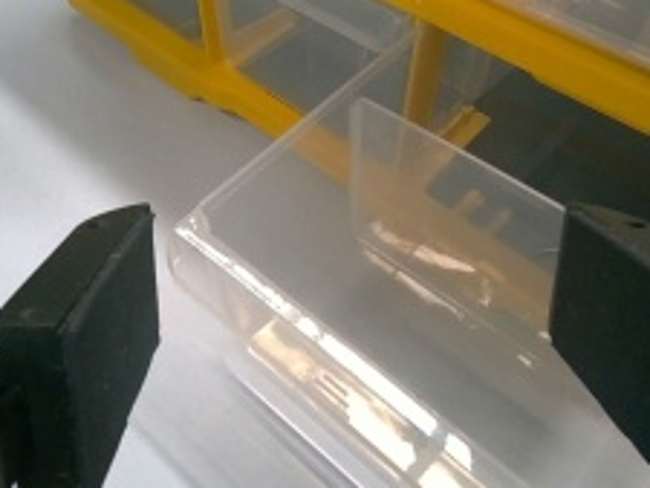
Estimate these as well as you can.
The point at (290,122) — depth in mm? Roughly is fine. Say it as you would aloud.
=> Two hundred ninety-eight millimetres.
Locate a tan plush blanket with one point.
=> No tan plush blanket in this image.
